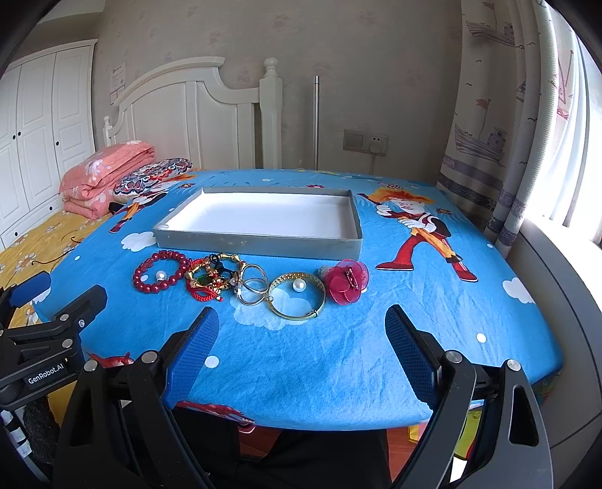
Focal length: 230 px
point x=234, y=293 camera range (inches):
9.4
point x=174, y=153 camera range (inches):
42.8
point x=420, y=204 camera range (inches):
18.1
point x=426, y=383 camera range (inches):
2.5
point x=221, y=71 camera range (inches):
32.2
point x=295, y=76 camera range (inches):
30.1
